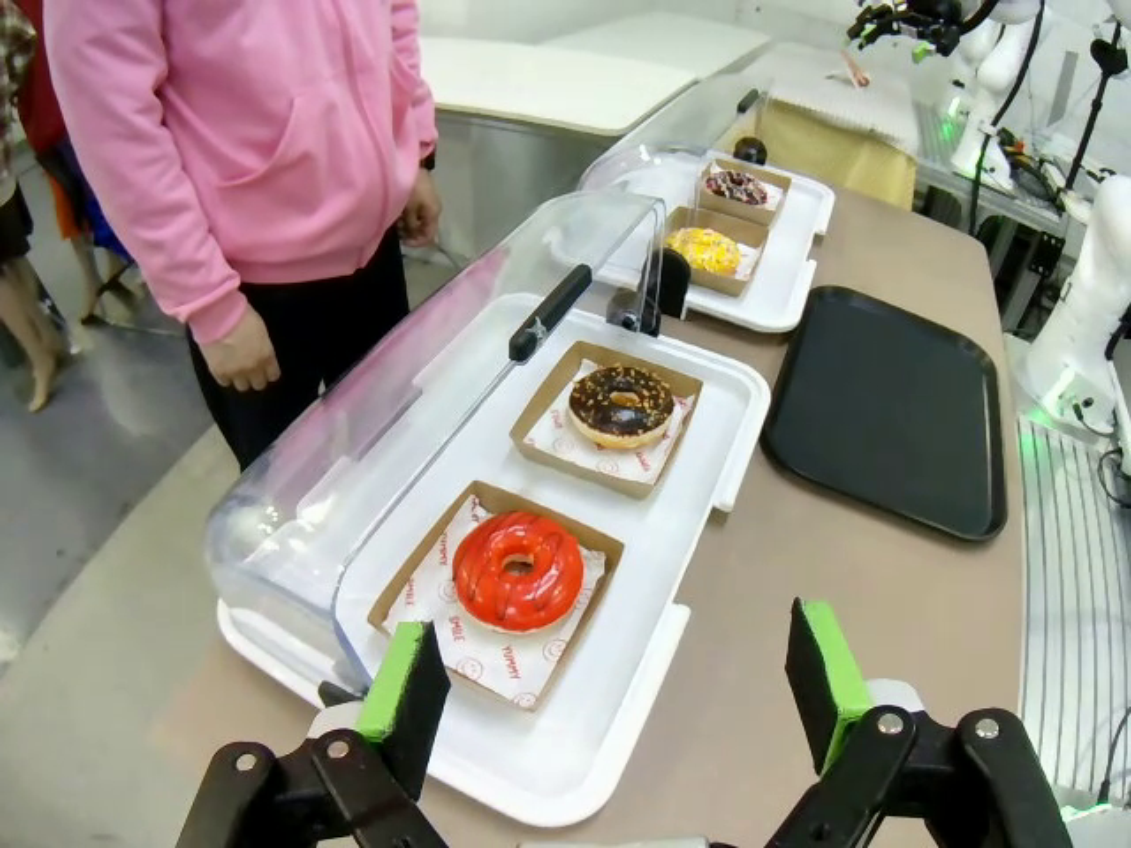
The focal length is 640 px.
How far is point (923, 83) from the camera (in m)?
2.004
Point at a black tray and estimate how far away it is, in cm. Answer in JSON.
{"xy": [886, 414], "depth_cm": 61.7}
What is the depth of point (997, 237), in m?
1.759
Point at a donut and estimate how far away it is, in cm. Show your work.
Location: (516, 566)
Opposite edges: (453, 572), (582, 572)
Size in pixels = 582 - 453 = 129 px
Physical size: about 9.1 cm
Distance = focal length * physical size / size in pixels = 640 * 9.1 / 129 = 45.1 cm
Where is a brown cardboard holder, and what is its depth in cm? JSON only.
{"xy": [684, 387], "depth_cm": 60.2}
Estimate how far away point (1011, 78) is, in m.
1.136
